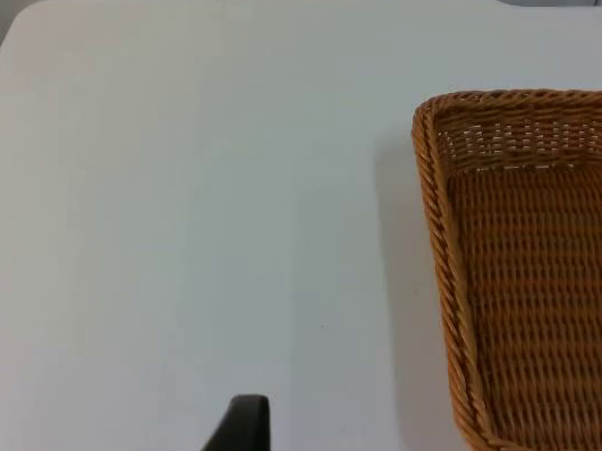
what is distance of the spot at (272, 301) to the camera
47.6 cm
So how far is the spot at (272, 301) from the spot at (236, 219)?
8.4 cm
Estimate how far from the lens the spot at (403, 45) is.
68.5 cm
